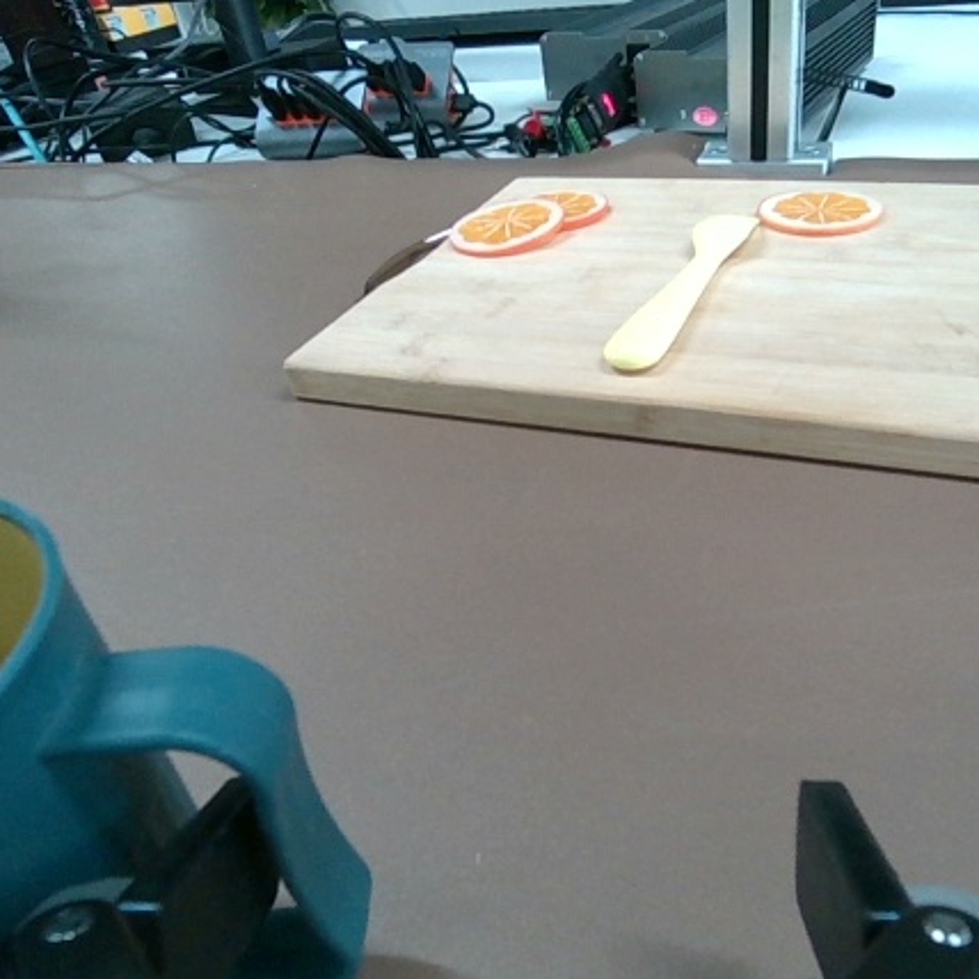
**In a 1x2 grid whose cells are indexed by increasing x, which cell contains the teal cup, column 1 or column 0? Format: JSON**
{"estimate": "column 0"}

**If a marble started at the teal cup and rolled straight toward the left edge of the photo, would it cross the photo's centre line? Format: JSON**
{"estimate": "no"}

